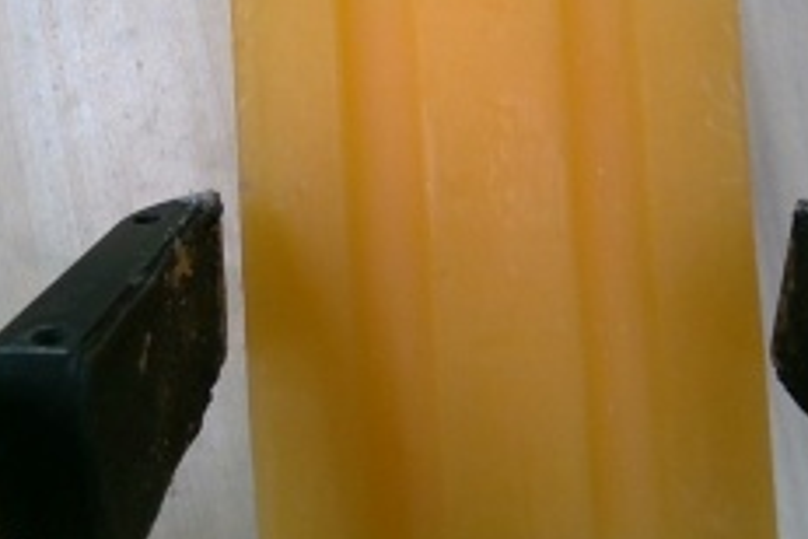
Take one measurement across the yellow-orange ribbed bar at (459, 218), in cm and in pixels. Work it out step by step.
Real span ≈ 7.1 cm
Edge pixels: (242, 232), (748, 200)
Span in the image = √((748 - 242)² + (232 - 200)²) = 507 px
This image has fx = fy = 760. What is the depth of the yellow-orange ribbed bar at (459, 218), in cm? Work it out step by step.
Distance from the camera = focal length × real span / span in the image = 760 × 7.1 / 507 = 10.6 cm
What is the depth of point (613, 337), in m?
0.10
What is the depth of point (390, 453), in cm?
10.5
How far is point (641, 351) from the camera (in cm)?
10.5
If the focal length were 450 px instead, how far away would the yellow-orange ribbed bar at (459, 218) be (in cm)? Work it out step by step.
Distance from the camera = focal length × real span / span in the image = 450 × 7.1 / 507 = 6.3 cm
